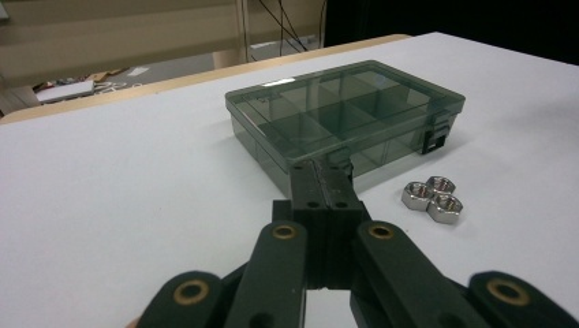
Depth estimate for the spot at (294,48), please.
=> 2073 mm
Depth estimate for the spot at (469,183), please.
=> 255 mm
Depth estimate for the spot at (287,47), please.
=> 1963 mm
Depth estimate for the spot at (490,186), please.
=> 252 mm
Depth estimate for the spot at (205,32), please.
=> 1603 mm
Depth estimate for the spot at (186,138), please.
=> 318 mm
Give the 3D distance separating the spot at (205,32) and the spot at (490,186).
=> 1661 mm
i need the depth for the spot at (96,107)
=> 375 mm
